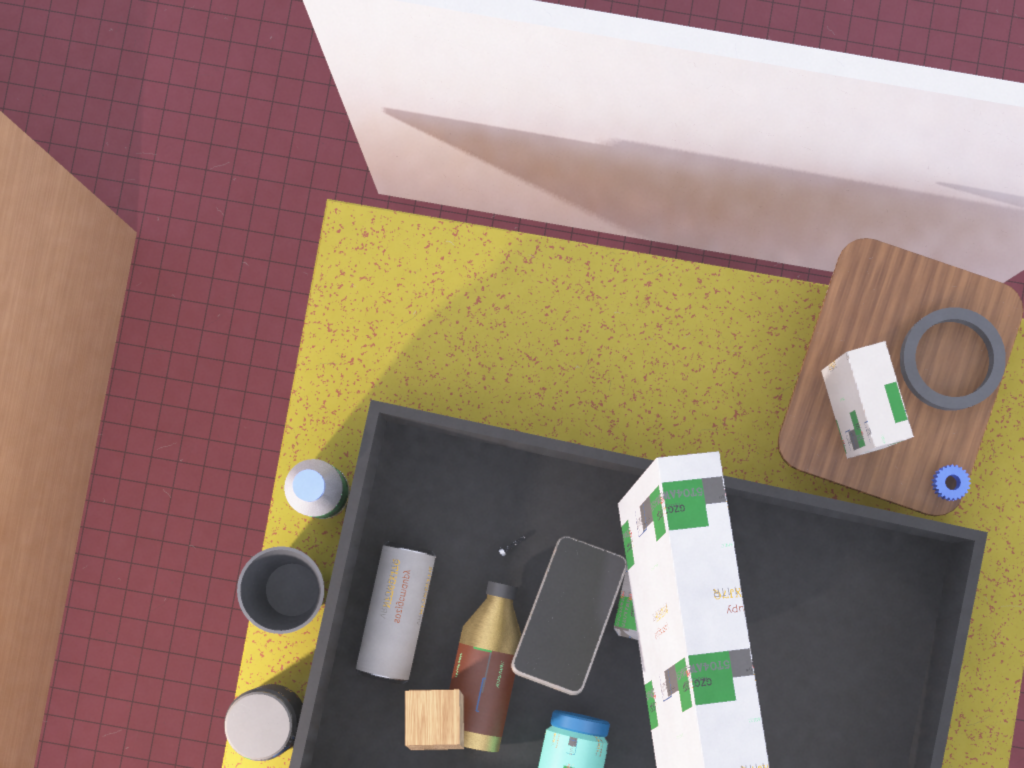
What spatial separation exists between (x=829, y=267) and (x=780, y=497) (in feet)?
2.575

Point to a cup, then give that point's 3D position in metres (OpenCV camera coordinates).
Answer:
(280, 590), at (-0.232, 0.207, 2.205)

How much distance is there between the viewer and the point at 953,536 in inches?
82.51

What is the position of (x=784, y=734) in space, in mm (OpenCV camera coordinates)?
(271, 348, 2189)

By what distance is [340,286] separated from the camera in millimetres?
2236

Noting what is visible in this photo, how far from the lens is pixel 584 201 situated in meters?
2.655

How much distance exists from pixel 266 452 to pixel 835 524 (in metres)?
0.897

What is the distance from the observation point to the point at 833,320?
7.075ft

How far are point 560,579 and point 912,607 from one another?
36.7cm

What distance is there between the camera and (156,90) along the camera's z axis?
9.441 ft

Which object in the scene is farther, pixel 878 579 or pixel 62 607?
pixel 62 607

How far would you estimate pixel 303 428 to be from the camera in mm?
2224

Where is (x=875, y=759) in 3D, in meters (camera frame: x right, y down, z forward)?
(0.361, 0.373, 2.186)

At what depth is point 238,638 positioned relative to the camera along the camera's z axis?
2.812m

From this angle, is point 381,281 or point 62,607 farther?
point 62,607

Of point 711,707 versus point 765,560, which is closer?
point 711,707

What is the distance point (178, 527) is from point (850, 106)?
1217 millimetres

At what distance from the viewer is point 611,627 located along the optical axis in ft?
7.217
